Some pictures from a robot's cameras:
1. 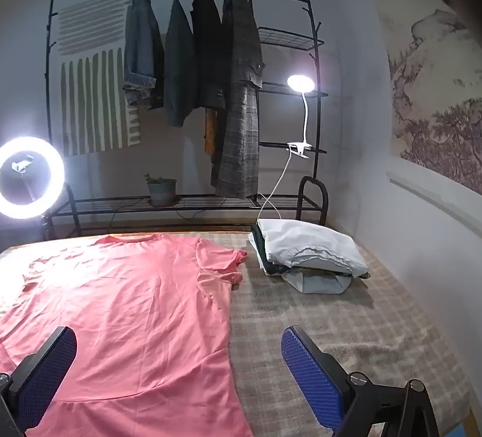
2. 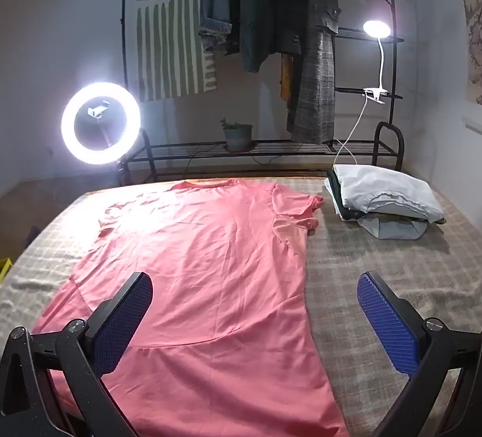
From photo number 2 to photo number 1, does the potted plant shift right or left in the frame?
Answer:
left
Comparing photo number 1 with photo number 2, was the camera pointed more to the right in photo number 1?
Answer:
yes
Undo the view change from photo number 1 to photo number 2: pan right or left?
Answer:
right
